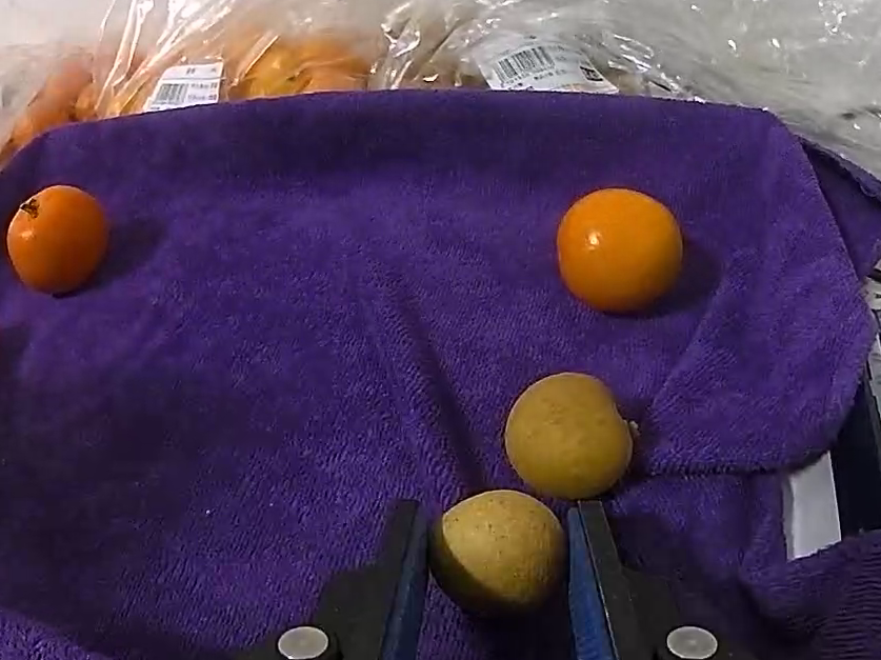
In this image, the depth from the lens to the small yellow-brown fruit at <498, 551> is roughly 11.0cm.
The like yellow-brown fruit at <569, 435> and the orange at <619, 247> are 5.9cm apart.
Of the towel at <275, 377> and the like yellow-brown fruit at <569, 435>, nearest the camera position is the like yellow-brown fruit.
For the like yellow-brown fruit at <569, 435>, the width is 2.5cm.
